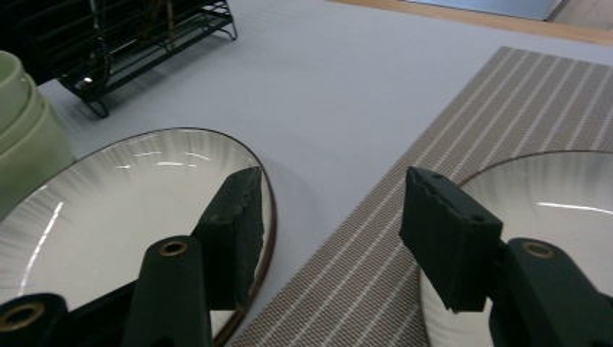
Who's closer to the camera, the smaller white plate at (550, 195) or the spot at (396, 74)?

The smaller white plate at (550, 195).

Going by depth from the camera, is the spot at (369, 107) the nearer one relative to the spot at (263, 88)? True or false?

True.

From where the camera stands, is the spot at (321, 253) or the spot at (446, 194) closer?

The spot at (446, 194).

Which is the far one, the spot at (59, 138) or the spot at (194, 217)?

The spot at (59, 138).

